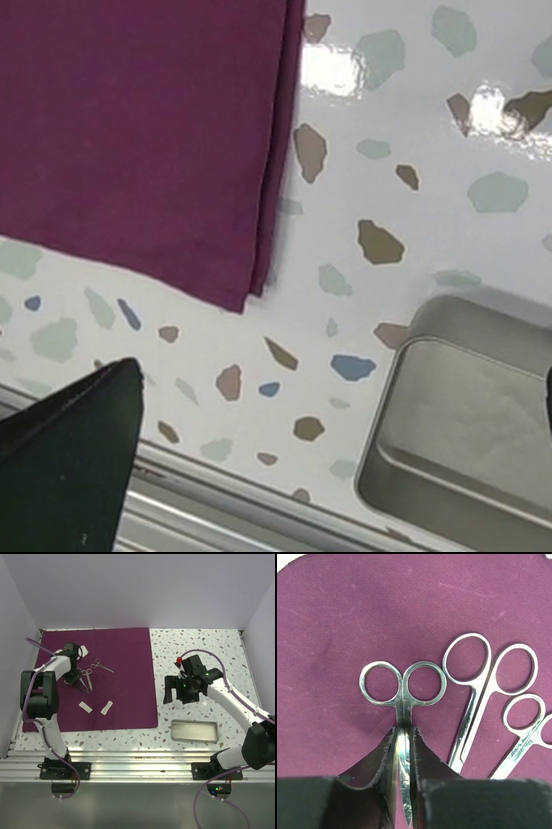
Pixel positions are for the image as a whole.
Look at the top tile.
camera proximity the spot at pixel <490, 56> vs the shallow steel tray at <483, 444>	The spot at pixel <490, 56>.
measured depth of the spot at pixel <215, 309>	30.2 centimetres.
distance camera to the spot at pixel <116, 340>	33.5 centimetres.
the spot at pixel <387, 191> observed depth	24.7 centimetres.
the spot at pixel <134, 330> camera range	32.7 centimetres.
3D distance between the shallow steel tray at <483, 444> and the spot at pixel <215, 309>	12.2 centimetres.
